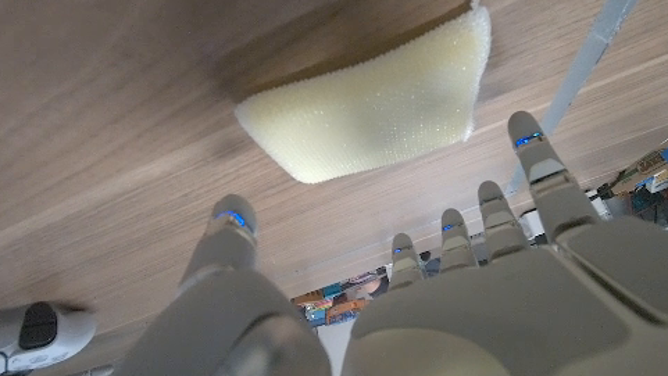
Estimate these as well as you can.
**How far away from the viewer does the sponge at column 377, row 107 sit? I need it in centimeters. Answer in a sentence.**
From the viewpoint of this photo, the sponge at column 377, row 107 is 13.5 cm away.

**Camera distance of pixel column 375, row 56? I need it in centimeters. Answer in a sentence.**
Measured from the camera, pixel column 375, row 56 is 13.1 cm away.

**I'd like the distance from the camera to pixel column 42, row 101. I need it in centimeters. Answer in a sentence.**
Measured from the camera, pixel column 42, row 101 is 12.1 cm away.

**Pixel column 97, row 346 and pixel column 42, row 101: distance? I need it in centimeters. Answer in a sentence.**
The actual distance between pixel column 97, row 346 and pixel column 42, row 101 is close to 68.0 cm.

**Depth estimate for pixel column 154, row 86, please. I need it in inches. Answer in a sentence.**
In this image, the depth of pixel column 154, row 86 is roughly 4.9 in.

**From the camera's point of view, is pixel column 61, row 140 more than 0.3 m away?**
no

